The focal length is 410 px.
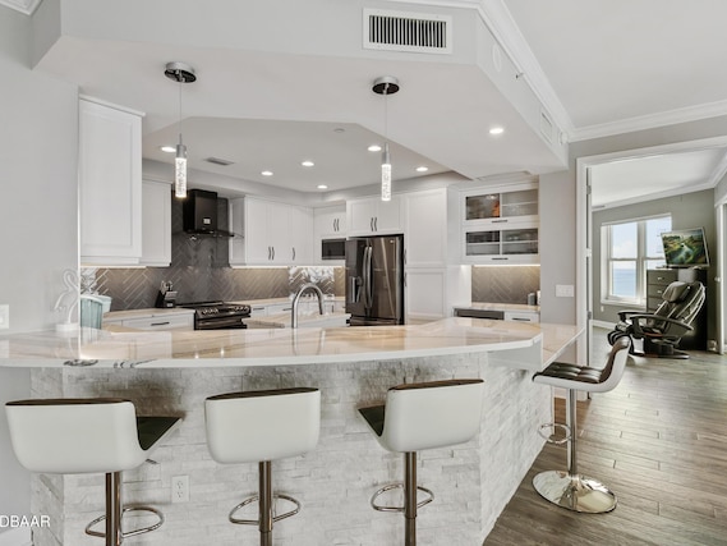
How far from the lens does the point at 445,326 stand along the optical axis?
90.9 inches

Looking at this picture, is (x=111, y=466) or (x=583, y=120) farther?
(x=583, y=120)

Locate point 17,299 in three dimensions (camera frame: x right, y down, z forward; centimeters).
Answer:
(-167, 13, 192)

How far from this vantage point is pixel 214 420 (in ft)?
4.56

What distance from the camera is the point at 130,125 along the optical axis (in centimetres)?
239

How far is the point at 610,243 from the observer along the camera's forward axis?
880cm

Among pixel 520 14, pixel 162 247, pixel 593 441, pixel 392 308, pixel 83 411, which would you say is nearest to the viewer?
pixel 83 411

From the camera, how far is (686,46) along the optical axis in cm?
245

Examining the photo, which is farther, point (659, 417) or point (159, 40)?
point (659, 417)

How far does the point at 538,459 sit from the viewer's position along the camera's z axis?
9.30 ft

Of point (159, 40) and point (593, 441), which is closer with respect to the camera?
point (159, 40)

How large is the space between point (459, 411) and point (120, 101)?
242 cm

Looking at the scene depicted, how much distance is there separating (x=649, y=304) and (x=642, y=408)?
4.09 metres

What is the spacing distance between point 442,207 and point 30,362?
13.8 feet

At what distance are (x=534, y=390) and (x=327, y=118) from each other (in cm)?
229

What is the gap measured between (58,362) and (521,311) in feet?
13.5

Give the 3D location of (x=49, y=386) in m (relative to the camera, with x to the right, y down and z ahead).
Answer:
(-1.43, 0.52, 1.82)

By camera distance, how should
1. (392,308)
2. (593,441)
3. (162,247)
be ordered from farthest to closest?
(392,308), (162,247), (593,441)

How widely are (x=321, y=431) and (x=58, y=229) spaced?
1.69 meters

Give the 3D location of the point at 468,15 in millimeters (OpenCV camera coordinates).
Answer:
(488, -1198, 1898)

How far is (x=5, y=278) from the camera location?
1886 millimetres

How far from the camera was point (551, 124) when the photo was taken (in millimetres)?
3294

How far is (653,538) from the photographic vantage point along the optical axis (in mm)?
2032
